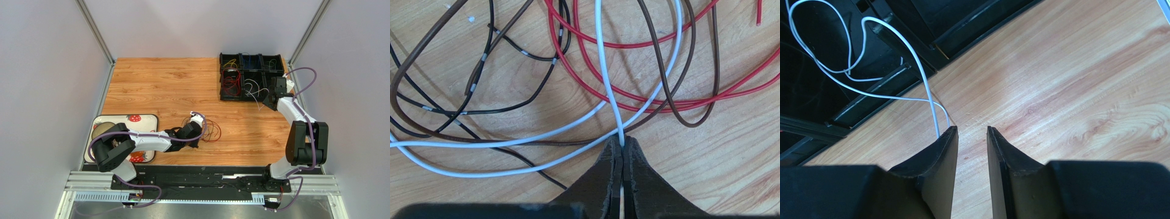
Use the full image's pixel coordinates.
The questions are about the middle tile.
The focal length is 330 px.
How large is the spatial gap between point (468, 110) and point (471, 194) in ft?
0.125

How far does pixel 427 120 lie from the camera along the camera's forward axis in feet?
0.485

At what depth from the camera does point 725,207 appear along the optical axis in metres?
0.161

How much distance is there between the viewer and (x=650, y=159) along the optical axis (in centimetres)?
15.5

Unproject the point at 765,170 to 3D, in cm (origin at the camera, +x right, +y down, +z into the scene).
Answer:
(9.3, 3.2, 15.9)

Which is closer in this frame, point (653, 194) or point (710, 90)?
point (653, 194)

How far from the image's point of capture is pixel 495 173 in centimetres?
15.1

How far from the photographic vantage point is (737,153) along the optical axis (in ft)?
0.514

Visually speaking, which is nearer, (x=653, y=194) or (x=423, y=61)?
(x=653, y=194)

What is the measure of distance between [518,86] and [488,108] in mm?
16

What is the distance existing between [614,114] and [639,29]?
40mm

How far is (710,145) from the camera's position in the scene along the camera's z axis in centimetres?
15.5

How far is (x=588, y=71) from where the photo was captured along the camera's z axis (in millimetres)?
147

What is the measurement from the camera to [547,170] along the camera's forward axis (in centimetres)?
15.4

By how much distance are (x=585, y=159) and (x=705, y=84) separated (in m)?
0.068

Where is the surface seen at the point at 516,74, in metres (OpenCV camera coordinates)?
(-0.029, -0.016, 0.146)

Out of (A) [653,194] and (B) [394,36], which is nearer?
(A) [653,194]
